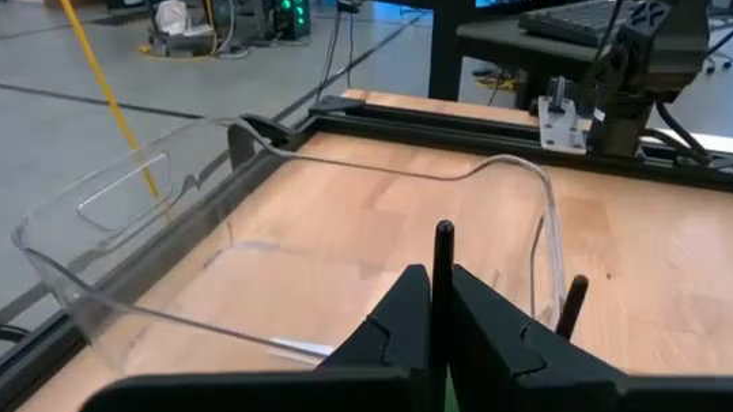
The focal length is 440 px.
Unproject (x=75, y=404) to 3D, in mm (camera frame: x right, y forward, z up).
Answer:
(-161, 252, -110)

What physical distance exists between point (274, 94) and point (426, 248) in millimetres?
2999

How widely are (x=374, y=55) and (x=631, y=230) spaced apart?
12.653ft

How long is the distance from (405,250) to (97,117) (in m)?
3.027

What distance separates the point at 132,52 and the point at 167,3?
543mm

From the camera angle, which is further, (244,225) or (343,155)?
(343,155)

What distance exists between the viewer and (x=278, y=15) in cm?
436.8

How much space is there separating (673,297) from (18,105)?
368.8 cm

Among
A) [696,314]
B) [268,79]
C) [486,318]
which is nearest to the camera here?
[486,318]

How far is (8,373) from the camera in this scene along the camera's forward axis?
25.2 cm

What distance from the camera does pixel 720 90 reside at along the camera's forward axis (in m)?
3.207

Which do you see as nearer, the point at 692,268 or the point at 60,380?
the point at 60,380

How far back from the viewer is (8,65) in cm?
363.6

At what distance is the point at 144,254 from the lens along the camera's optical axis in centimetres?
32.8

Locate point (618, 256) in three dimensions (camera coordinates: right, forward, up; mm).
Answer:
(214, 362, -43)

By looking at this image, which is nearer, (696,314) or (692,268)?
(696,314)

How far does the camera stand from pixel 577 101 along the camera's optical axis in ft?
1.967

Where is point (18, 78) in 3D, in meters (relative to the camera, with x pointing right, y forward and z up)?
(-2.595, 3.414, 0.956)

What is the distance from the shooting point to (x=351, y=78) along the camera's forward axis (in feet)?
11.215

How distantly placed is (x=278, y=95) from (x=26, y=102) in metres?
1.619

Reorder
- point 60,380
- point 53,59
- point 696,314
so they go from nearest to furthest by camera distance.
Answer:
1. point 60,380
2. point 696,314
3. point 53,59

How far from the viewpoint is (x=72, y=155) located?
2.376 meters

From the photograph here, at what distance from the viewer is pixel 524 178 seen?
47.3 centimetres
